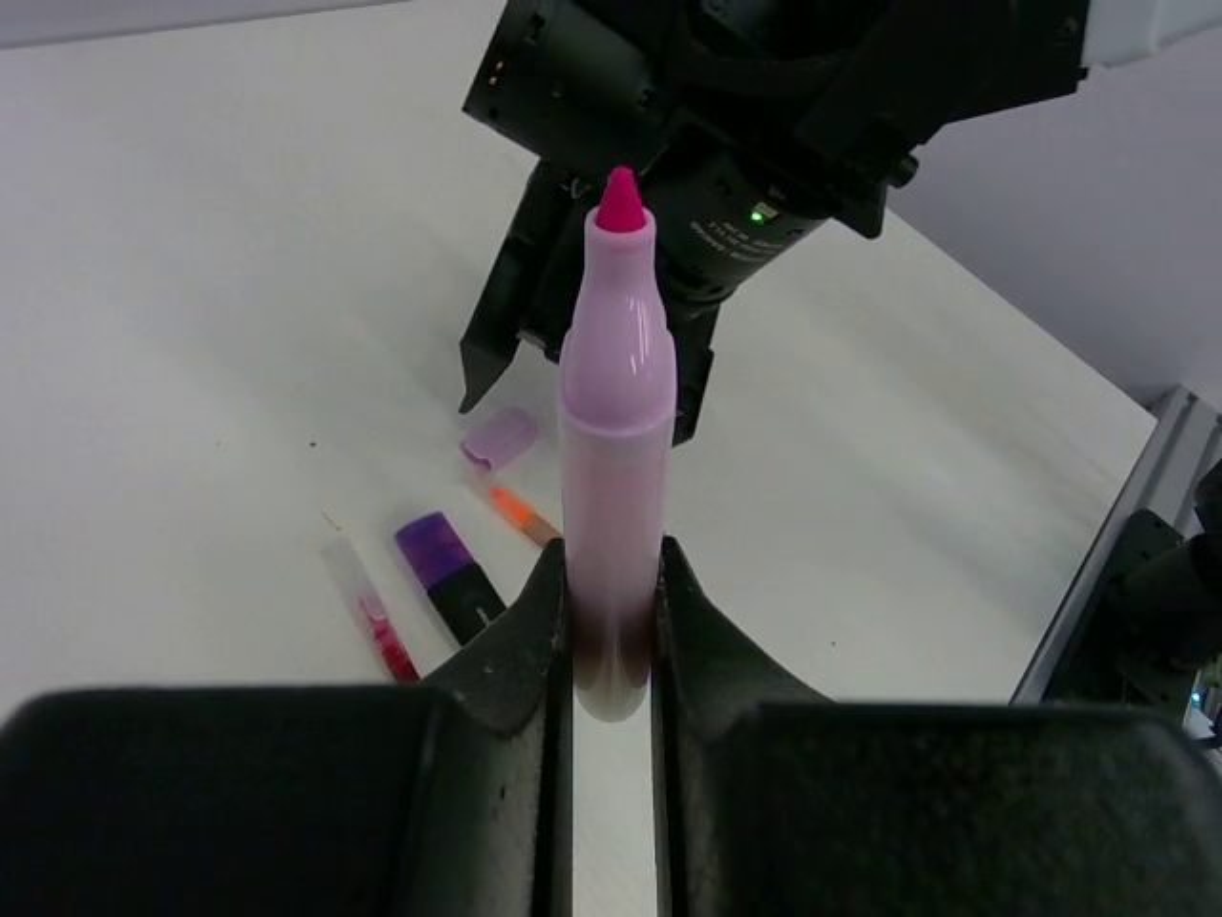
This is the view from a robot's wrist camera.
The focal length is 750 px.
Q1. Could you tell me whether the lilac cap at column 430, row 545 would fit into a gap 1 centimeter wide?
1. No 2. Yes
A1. 1

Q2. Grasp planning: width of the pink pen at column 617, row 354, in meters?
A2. 0.014 meters

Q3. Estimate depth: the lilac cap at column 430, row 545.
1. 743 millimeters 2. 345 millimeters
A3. 2

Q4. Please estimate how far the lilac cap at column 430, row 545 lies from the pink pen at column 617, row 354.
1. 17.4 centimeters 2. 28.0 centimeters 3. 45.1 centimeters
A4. 2

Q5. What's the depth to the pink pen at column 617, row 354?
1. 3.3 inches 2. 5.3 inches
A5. 1

